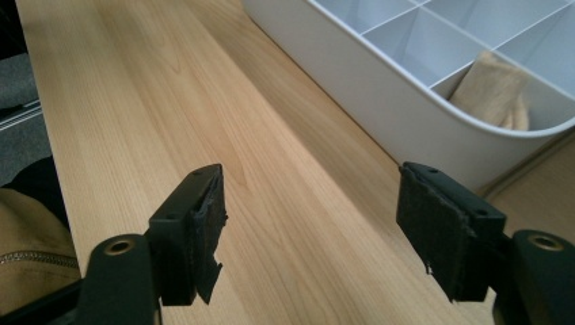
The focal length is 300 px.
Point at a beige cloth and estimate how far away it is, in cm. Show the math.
Pixel: (487, 98)
Endpoints: (466, 75), (526, 109)
Size in pixels = √((526 − 466)² + (109 − 75)²) = 69 px
True size ≈ 4.1 cm
Distance = focal length × true size / size in pixels = 300 × 4.1 / 69 = 17.8 cm
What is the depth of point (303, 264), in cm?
18.4
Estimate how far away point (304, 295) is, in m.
0.175
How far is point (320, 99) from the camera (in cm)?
25.0
